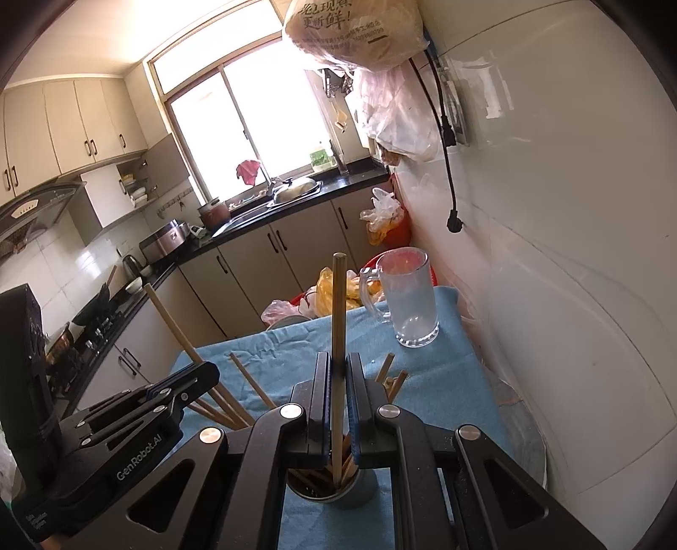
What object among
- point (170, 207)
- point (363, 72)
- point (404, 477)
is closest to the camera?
point (404, 477)

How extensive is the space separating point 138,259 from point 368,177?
1822 millimetres

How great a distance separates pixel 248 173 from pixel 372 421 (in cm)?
178.0

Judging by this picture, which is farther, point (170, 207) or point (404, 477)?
point (170, 207)

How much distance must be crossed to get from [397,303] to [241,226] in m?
1.27

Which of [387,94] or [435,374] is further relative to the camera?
[387,94]

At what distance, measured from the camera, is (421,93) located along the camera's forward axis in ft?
1.25

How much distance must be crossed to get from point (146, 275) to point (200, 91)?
149.1 cm

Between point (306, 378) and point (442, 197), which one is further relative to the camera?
point (442, 197)

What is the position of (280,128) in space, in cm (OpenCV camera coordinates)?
(-38.9, -120.1, 160.6)

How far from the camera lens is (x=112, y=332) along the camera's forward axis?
0.91 m

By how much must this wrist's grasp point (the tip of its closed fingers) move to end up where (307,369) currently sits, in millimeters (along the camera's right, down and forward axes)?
(-49, 106, 338)

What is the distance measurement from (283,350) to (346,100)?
1.53 metres

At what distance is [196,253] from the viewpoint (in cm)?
148.2

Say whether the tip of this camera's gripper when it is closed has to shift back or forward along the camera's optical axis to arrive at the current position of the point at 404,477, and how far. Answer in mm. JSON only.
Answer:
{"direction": "back", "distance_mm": 80}

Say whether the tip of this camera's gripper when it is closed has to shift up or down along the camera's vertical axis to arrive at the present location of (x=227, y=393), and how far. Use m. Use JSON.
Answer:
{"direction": "down", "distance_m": 0.040}

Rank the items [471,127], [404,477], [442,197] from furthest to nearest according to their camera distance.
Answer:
1. [442,197]
2. [471,127]
3. [404,477]

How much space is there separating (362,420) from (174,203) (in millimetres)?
2299

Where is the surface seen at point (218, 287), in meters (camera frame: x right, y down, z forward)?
(-0.761, -0.037, 1.614)

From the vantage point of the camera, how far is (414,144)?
0.46 m

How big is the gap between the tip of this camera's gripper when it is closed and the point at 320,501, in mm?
173

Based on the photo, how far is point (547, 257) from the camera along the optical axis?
0.25 meters

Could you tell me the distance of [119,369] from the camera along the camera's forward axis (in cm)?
87.6

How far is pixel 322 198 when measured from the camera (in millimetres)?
1314

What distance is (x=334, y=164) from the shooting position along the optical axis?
1.71 meters

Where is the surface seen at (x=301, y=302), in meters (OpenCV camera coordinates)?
(-0.114, 0.035, 0.935)

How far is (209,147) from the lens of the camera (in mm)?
1657
